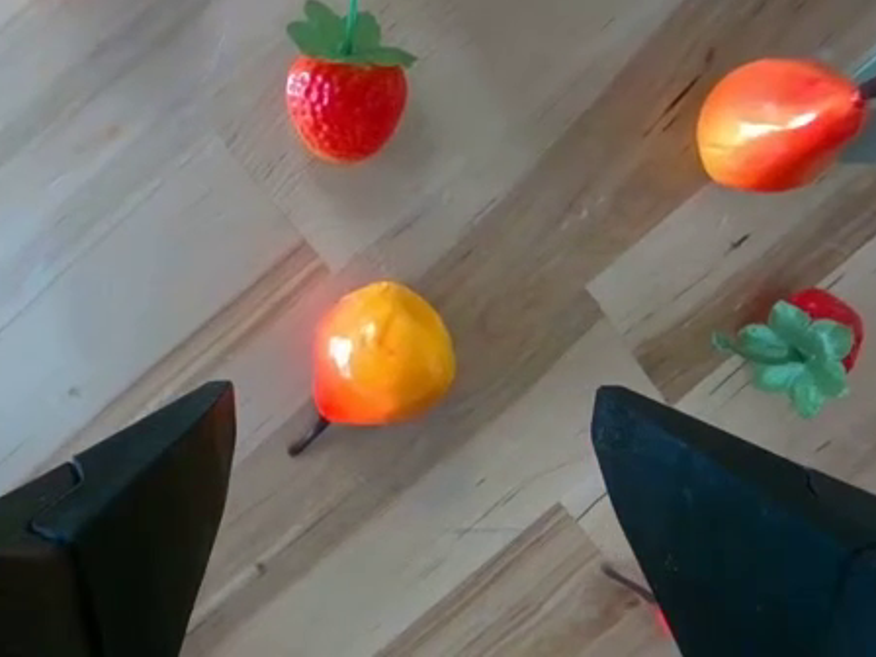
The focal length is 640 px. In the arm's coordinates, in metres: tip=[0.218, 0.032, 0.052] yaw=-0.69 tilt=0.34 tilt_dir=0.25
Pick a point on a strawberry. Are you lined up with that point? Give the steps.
Strawberry: at (800, 350)
Where the gripper would land: (380, 393)
Gap right in the image ≈ 0.113 m
Gap up in the image ≈ 0.005 m
Image right, in the arm's axes = (cos(yaw), sin(yaw)) = (cos(-0.69), sin(-0.69)) = (0.771, -0.637)
Image up, in the arm's axes = (-sin(yaw), cos(yaw)) = (0.637, 0.771)
Move = gap right × image right + gap up × image up = 0.113 × (0.771, -0.637) + 0.005 × (0.637, 0.771) = (0.090, -0.068) m
Goal = tip + move = (0.218, 0.032) + (0.090, -0.068) = (0.308, -0.036) m
Distance to move = √(0.090² + (-0.068)²) = 0.113 m
Lined up (within 0.02 m)? 0.113 ≥ 0.02, so no
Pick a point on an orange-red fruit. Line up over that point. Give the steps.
Orange-red fruit: at (343, 96)
Where the gripper would land: (380, 393)
Gap right in the image ≈ -0.007 m
Gap up in the image ≈ 0.060 m
Image right, in the arm's axes = (cos(yaw), sin(yaw)) = (cos(-0.69), sin(-0.69)) = (0.771, -0.637)
Image up, in the arm's axes = (-sin(yaw), cos(yaw)) = (0.637, 0.771)
Move = gap right × image right + gap up × image up = -0.007 × (0.771, -0.637) + 0.060 × (0.637, 0.771) = (0.033, 0.051) m
Goal = tip + move = (0.218, 0.032) + (0.033, 0.051) = (0.251, 0.083) m
Distance to move = √(0.033² + 0.051²) = 0.061 m
Lined up already (within 0.02 m)? 0.061 ≥ 0.02, so no
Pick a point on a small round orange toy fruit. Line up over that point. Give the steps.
Small round orange toy fruit: at (382, 354)
Where the gripper would land: (380, 393)
Gap right in the image ≈ 0.000 m
Gap up in the image ≈ 0.008 m
Image right, in the arm's axes = (cos(yaw), sin(yaw)) = (cos(-0.69), sin(-0.69)) = (0.771, -0.637)
Image up, in the arm's axes = (-sin(yaw), cos(yaw)) = (0.637, 0.771)
Move = gap right × image right + gap up × image up = 0.000 × (0.771, -0.637) + 0.008 × (0.637, 0.771) = (0.005, 0.006) m
Goal = tip + move = (0.218, 0.032) + (0.005, 0.006) = (0.223, 0.038) m
Distance to move = √(0.005² + 0.006²) = 0.008 m
Lined up already (within 0.02 m)? 0.008 < 0.02, so yes
